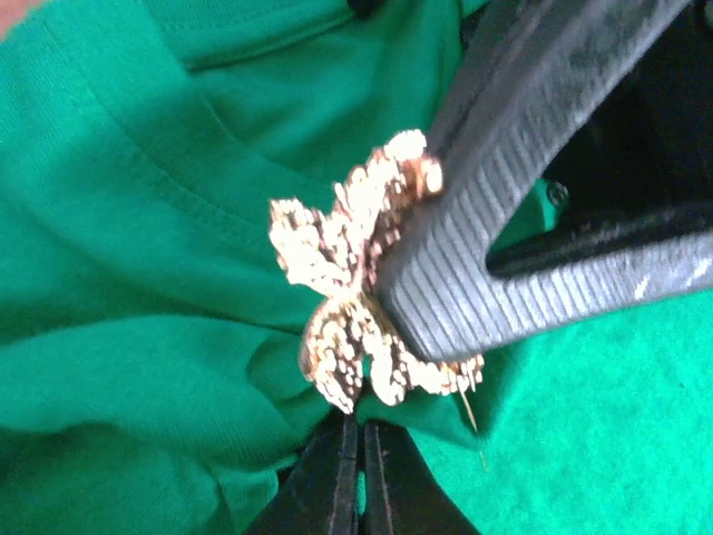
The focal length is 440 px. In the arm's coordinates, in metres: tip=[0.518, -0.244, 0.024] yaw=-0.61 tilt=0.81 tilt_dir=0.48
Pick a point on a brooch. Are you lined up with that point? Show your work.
Brooch: at (347, 290)
Going straight down, the gripper lands at: (345, 426)
Gap right in the picture ~ -0.020 m
Gap up in the picture ~ 0.021 m
Picture right, in the arm's axes = (cos(yaw), sin(yaw)) = (cos(-0.61), sin(-0.61)) = (0.820, -0.573)
Picture up, in the arm's axes = (-sin(yaw), cos(yaw)) = (0.573, 0.820)
Move = gap right * picture right + gap up * picture up = -0.020 * (0.820, -0.573) + 0.021 * (0.573, 0.820) = (-0.004, 0.029) m
Goal = tip + move = (0.518, -0.244) + (-0.004, 0.029) = (0.514, -0.215) m
Length of the move = sqrt((-0.004)**2 + 0.029**2) = 0.029 m
Lined up (within 0.02 m)? 0.029 >= 0.02, so no
